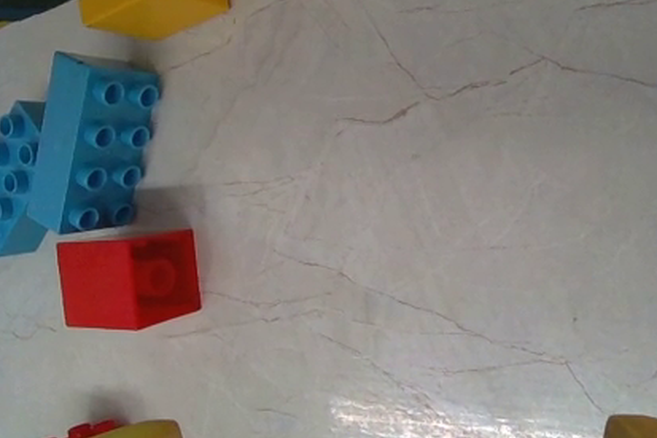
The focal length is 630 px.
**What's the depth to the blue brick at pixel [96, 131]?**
Approximately 22.0 cm

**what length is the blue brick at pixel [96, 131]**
Approximately 6.4 cm

